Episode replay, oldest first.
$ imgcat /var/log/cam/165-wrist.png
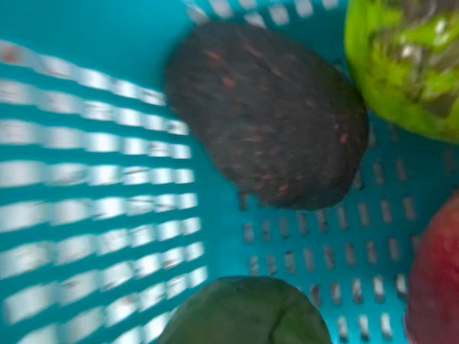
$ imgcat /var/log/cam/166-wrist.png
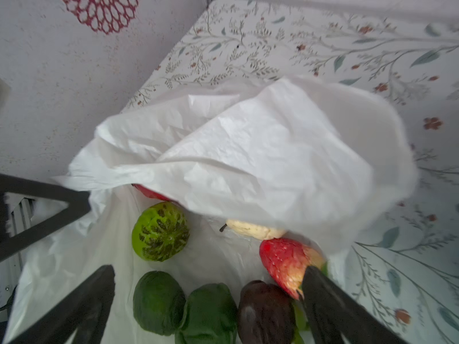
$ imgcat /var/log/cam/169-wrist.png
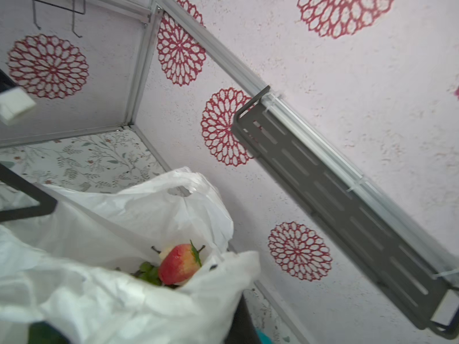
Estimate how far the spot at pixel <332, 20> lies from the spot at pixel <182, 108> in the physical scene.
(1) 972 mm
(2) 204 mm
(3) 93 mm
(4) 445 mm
4
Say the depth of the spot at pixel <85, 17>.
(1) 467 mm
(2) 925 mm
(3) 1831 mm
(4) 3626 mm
1
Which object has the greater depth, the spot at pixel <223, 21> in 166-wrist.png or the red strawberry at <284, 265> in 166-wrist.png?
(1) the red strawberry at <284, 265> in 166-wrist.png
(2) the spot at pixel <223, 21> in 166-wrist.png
2
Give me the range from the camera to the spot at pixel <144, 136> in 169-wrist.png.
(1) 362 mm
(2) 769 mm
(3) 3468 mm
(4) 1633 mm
2
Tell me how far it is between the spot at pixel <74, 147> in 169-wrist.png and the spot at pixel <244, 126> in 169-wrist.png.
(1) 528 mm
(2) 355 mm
1
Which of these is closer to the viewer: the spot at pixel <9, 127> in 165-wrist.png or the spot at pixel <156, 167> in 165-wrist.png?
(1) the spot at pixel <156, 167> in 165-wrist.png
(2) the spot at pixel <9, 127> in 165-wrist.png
2
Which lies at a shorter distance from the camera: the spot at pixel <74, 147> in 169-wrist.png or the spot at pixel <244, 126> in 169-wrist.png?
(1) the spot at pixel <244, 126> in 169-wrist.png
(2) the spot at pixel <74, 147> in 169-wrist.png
1
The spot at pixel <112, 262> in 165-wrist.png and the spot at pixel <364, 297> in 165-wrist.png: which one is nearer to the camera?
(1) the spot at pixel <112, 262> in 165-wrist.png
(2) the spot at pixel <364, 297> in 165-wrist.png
1
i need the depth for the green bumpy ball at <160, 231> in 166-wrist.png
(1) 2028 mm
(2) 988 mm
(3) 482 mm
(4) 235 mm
4
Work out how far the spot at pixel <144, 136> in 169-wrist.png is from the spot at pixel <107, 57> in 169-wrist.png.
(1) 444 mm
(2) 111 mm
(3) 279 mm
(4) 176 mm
3
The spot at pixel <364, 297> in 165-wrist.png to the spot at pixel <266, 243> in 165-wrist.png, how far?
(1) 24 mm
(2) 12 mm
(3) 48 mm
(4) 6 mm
3
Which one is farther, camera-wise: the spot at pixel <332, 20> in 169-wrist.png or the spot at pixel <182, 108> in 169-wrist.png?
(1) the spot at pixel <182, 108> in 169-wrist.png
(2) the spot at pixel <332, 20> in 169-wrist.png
1
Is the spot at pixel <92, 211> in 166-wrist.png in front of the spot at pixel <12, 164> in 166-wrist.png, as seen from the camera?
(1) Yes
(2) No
1
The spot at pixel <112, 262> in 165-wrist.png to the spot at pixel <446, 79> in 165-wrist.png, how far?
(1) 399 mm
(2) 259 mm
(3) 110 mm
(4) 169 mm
3
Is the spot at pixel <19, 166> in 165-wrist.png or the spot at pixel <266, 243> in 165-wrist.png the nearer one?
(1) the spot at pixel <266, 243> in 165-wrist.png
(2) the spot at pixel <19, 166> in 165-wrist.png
2
